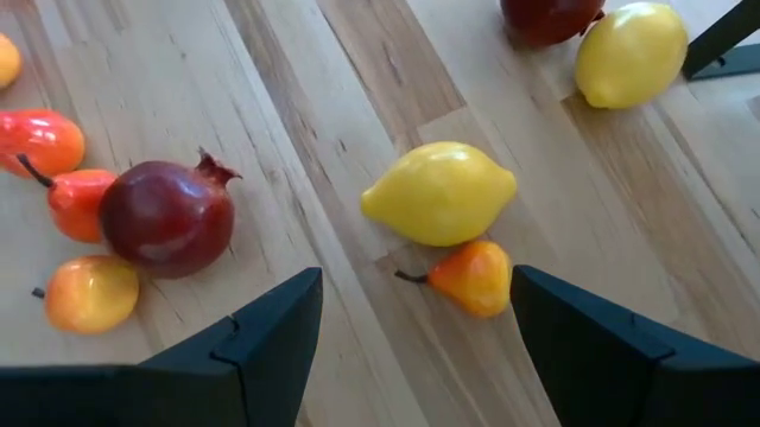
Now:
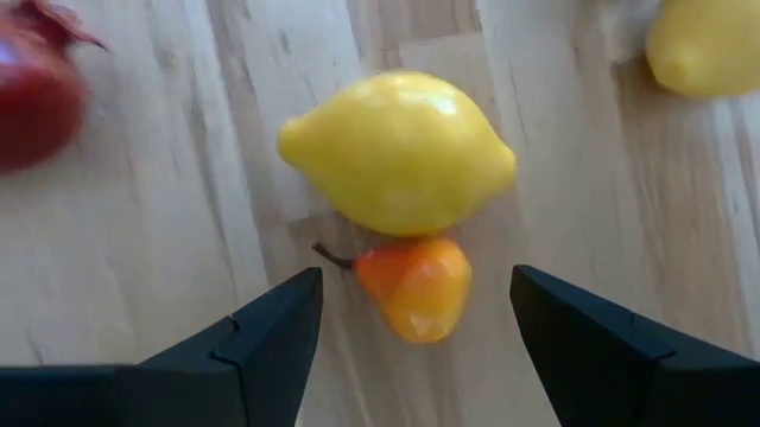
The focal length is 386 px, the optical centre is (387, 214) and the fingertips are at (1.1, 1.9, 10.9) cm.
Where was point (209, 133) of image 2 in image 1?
[307, 214]
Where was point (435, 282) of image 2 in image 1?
[487, 268]
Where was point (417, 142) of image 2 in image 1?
[450, 183]
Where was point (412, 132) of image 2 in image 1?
[445, 178]
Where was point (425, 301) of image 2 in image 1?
[484, 283]
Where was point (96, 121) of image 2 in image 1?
[238, 226]
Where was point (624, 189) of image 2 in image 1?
[598, 178]
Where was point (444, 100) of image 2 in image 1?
[460, 152]
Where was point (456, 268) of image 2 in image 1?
[497, 254]
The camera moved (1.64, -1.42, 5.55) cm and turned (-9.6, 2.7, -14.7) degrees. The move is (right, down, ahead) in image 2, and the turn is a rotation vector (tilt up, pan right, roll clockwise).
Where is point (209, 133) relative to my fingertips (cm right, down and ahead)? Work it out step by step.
In image 1: (307, 214)
Lens distortion: small
Corrected for the turn = (307, 214) rotated by (9.6, -2.7, 14.7) degrees = (297, 126)
Shift in x = 297 - 209 = 88 px
Pixels from centre = 297 - 387 = -90 px
Depth = (focal length · move right - pixels from centre · move ahead) / shift = (386 · 1.64 - (-90) · 5.55) / 88 = (633.04 - (-499.5)) / 88 = 1132.54 / 88 = 12.9 cm
Right of the camera = (x - centre x) · depth / focal length = (209 - 387) · 12.9 / 386 = -5.9 cm
Down from the camera = (y - centre y) · depth / focal length = (133 - 214) · 12.9 / 386 = -2.7 cm
Offset = (right, down, depth) - fingertips = (-5.9, -2.7, 12.9) - (1.1, 1.9, 10.9) = (-7.0, -4.6, 2.0) cm
Between the fingers? no
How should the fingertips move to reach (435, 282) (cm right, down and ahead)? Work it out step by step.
In image 1: (487, 268)
Lens distortion: small
Corrected for the turn = (487, 268) rotated by (9.6, -2.7, 14.7) degrees = (458, 224)
Shift in y = 224 - 282 = -58 px
Pixels from centre = 224 - 214 = 10 px
Depth = (focal length · move down - pixels from centre · move ahead) / shift = (386 · (-1.42) - 10 · 5.55) / (-58) = (-548.12 - 55.5) / (-58) = -603.62 / (-58) = 10.4 cm
Right of the camera = (x - centre x) · depth / focal length = (435 - 387) · 10.4 / 386 = 1.3 cm
Down from the camera = (y - centre y) · depth / focal length = (282 - 214) · 10.4 / 386 = 1.8 cm
Offset = (right, down, depth) - fingertips = (1.3, 1.8, 10.4) - (1.1, 1.9, 10.9) = (0.2, -0.1, -0.5) cm
Between the fingers? yes
